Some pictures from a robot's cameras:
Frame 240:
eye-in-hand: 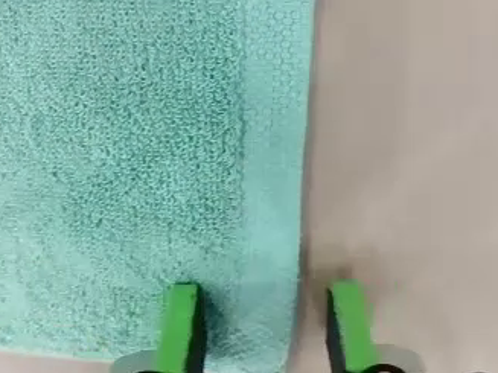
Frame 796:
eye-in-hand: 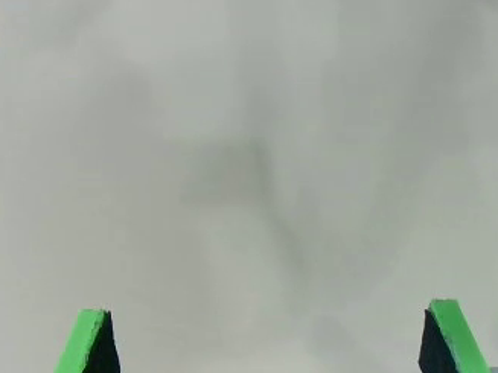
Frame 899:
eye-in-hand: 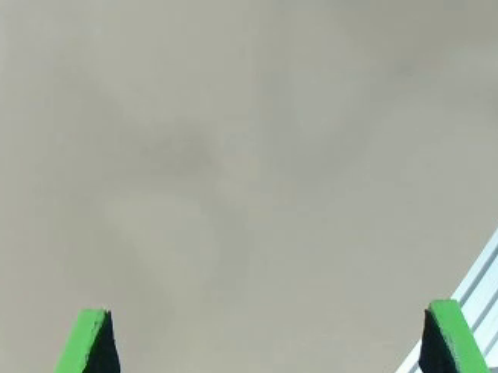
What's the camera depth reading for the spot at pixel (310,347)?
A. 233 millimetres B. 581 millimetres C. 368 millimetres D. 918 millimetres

C

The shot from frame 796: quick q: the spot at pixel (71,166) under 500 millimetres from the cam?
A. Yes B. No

A

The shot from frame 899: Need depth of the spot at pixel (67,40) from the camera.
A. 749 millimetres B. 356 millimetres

B

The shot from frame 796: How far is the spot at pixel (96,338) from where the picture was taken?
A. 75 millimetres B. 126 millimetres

B

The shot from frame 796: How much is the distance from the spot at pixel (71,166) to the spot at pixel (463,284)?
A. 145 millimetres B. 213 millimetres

B

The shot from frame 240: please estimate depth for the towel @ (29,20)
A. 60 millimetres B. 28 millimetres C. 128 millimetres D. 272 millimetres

C

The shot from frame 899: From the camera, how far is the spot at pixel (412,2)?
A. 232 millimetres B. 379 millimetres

B

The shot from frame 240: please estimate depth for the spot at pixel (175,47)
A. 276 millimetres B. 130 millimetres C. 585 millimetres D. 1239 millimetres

B

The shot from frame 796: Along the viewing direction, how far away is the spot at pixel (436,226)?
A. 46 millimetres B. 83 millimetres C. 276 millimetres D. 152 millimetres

C

